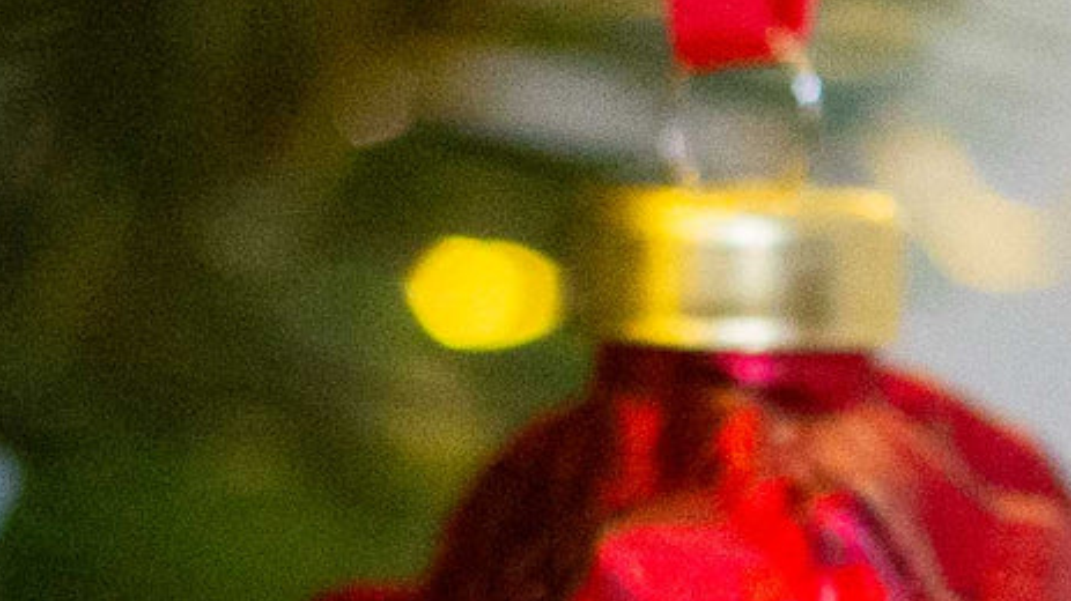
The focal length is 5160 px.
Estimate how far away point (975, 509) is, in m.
0.308
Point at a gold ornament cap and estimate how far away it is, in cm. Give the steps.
Position in the image: (748, 269)
Opposite edges: (588, 269), (898, 269)
Apparent span = 898 - 588 = 310 px
True span ≈ 1.8 cm
Distance from the camera = focal length * true span / apparent span = 5160 * 1.8 / 310 = 30.0 cm
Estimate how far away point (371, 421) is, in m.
0.397
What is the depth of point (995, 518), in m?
0.309
